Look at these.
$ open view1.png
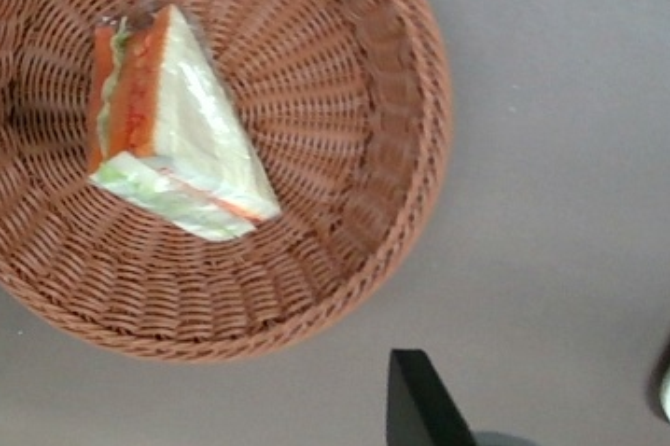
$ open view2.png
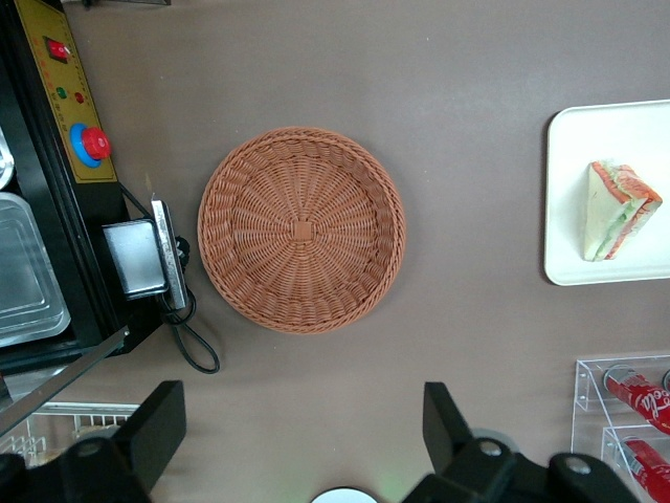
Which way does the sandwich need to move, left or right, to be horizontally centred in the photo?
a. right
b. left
b. left

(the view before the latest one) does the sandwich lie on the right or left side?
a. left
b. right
a. left

